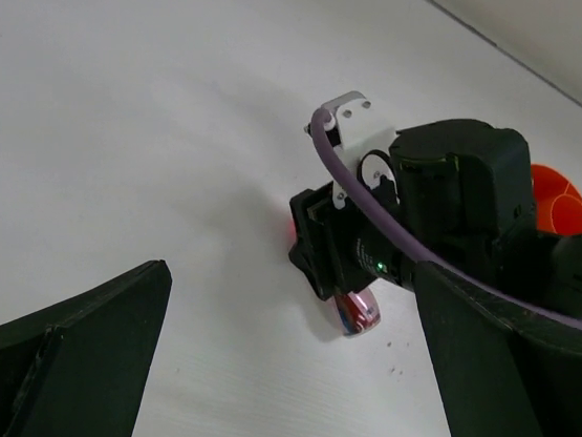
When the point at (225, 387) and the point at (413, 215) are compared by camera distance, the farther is the point at (225, 387).
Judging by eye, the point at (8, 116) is fourteen inches from the camera.
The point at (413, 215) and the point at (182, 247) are nine inches apart.
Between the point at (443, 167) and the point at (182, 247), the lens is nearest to the point at (443, 167).
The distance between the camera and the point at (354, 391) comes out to sixteen inches.
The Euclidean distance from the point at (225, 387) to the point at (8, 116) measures twelve inches.
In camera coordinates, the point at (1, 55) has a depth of fifteen inches.
